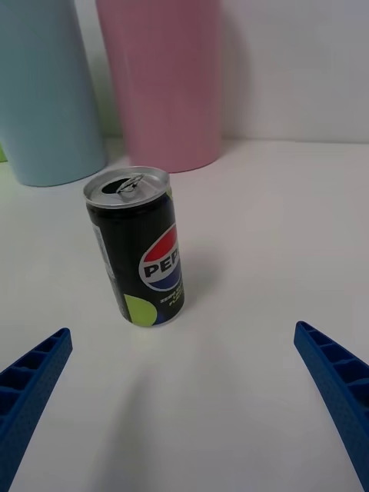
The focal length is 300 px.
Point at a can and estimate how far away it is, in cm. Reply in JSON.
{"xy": [140, 247], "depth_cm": 17.7}
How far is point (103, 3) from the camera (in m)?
0.334
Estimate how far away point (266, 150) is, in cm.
47.6
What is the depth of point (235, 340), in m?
0.205
